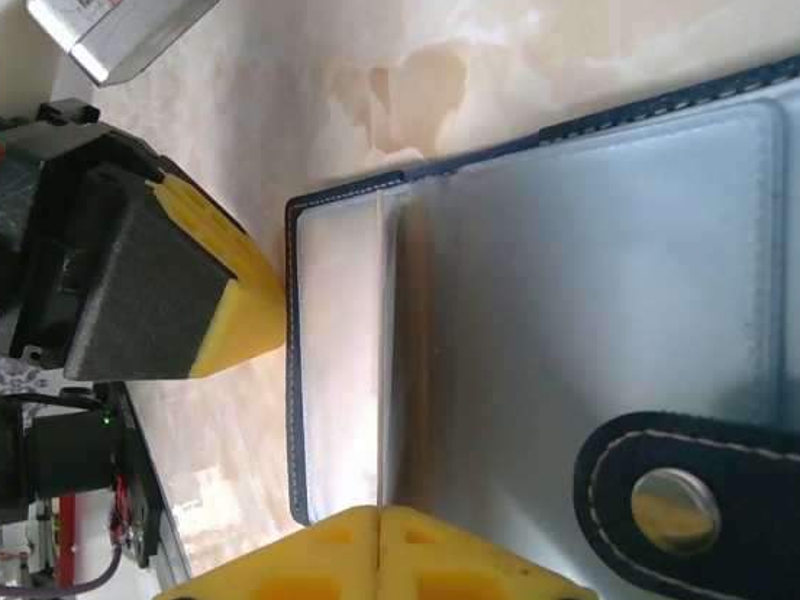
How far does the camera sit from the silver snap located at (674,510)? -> Roughly 3.0 in.
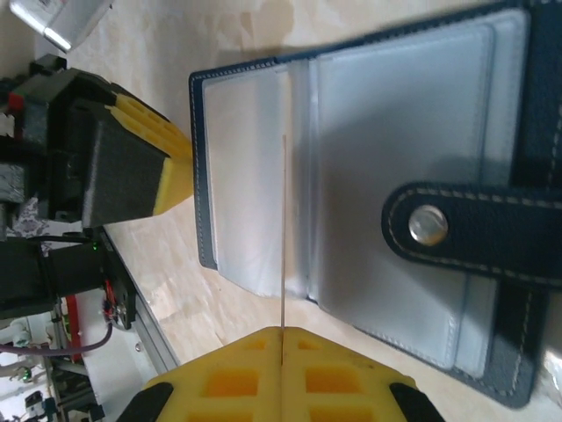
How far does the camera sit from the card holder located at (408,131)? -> Roughly 3.9 in.
